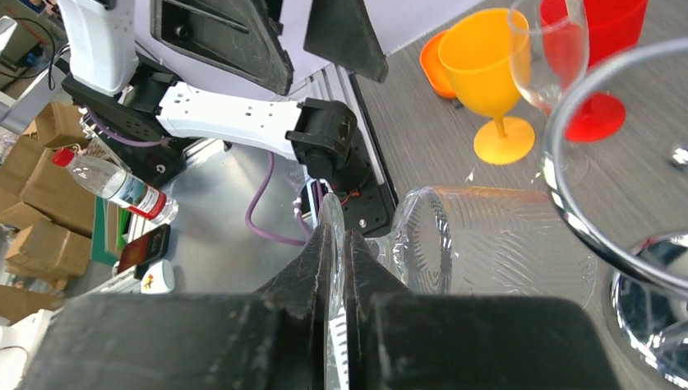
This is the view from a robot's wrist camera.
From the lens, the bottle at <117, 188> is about 64.7 centimetres away.
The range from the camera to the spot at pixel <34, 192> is 220.9 centimetres.
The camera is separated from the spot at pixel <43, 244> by 222.0 centimetres.
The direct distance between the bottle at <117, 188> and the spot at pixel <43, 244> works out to 218.3 centimetres.
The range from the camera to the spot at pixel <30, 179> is 221.9 centimetres.
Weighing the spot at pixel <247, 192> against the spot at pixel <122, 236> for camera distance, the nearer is the spot at pixel <247, 192>.
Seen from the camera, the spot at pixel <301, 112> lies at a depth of 44.6 centimetres.
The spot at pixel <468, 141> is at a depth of 49.0 centimetres.
